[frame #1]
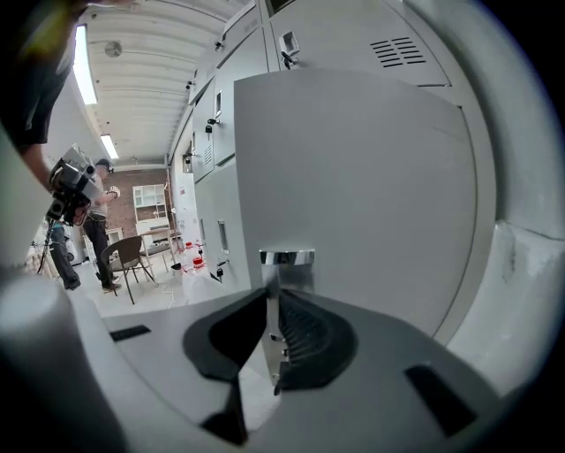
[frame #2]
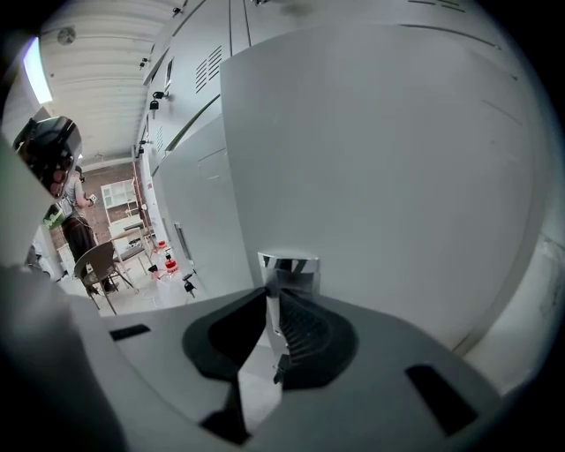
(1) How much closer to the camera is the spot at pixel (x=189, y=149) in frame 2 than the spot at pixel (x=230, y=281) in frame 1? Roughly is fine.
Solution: 10 inches
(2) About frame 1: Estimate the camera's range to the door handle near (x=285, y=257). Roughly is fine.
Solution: approx. 4 inches
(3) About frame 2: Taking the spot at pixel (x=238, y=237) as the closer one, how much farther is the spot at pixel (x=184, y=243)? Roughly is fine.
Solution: approx. 4 inches
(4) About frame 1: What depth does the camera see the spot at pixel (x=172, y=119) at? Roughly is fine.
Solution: approx. 77 inches
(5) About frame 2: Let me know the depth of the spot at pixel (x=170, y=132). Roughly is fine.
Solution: approx. 8 inches
